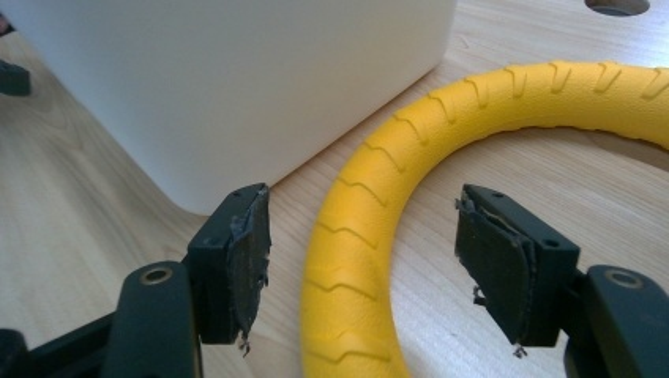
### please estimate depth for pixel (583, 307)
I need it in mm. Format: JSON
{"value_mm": 66}

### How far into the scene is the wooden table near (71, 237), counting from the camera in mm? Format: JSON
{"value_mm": 224}

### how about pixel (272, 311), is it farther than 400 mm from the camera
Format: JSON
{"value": false}

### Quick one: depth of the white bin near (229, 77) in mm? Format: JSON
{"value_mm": 155}

